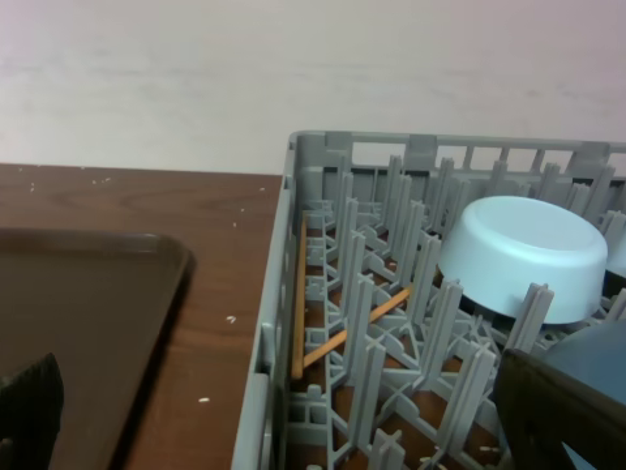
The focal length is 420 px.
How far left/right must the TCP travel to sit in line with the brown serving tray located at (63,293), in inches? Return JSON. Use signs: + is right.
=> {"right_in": -7.8}
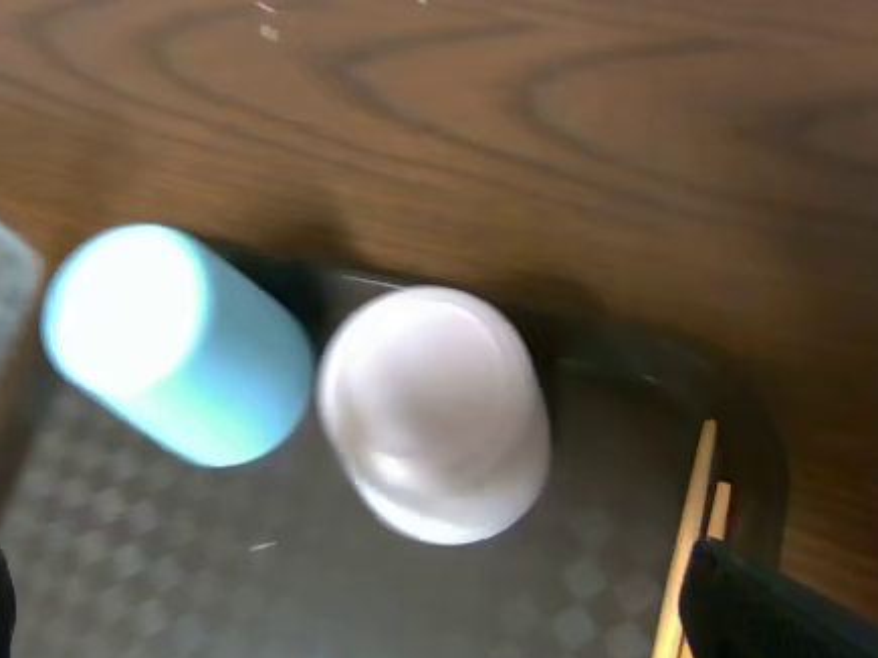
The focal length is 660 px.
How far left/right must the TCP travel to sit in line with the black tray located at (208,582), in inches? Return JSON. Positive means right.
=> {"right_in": -2.2}
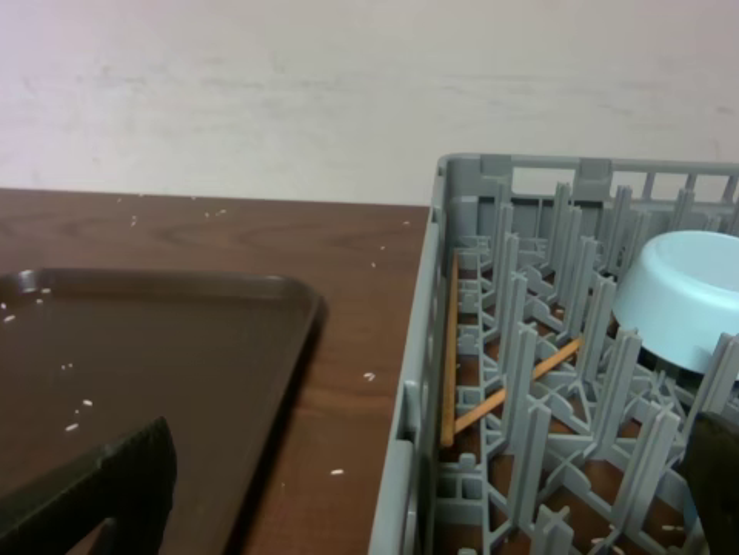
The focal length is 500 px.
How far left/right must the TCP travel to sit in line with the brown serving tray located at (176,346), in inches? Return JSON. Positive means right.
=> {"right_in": -7.7}
